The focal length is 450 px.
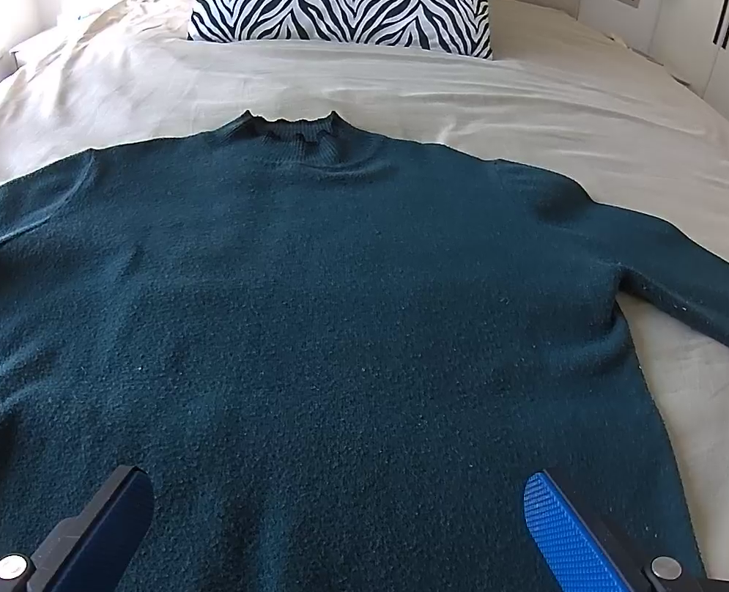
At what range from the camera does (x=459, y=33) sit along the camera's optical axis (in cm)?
81.6

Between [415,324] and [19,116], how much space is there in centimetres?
75.4

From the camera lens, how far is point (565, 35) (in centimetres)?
120.1

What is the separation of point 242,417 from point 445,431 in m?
0.117

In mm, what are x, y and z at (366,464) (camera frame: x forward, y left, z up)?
(230, -2, -90)

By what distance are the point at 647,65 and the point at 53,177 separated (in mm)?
1634

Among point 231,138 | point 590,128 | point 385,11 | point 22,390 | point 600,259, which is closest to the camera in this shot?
point 22,390

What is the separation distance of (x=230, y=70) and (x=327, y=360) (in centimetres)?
60.1

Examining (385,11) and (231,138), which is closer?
(231,138)

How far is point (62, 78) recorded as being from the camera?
0.696m

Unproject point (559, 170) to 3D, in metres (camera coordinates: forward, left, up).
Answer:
(0.495, -0.234, 0.154)

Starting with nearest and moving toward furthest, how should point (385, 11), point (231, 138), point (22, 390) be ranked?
point (22, 390)
point (231, 138)
point (385, 11)

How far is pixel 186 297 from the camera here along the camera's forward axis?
1.000 ft

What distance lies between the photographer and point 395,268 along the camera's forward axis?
34.3 cm

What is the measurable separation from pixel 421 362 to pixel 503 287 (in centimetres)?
10.4

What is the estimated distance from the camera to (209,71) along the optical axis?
0.661m

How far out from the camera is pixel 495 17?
46.44 inches

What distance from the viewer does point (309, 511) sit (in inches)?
8.27

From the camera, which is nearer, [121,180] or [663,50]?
[121,180]

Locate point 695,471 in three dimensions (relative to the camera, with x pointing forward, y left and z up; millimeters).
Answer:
(235, -234, -114)

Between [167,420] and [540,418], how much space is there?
22.6cm

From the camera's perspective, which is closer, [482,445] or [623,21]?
[482,445]

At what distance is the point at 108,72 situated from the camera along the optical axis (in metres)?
0.696
